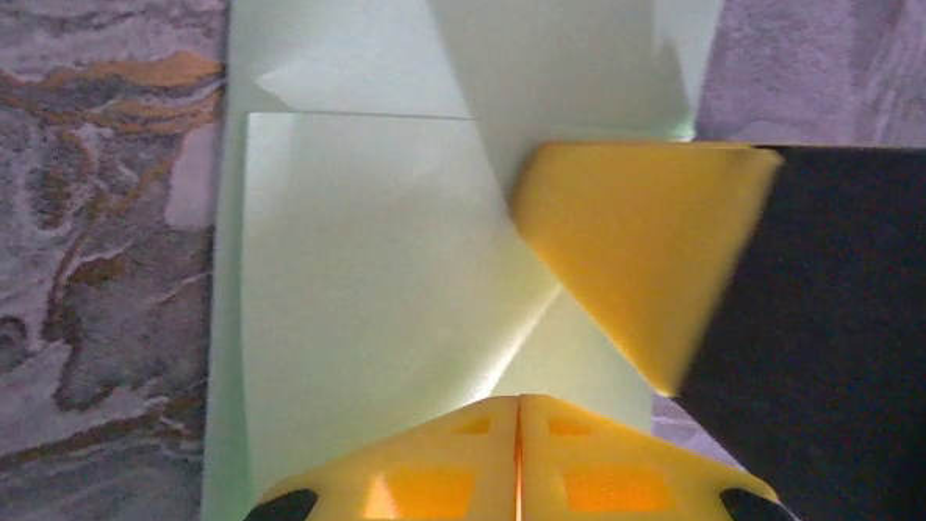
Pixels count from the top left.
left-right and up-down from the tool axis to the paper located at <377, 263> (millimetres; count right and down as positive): -20, -25
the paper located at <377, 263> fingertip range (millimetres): 33
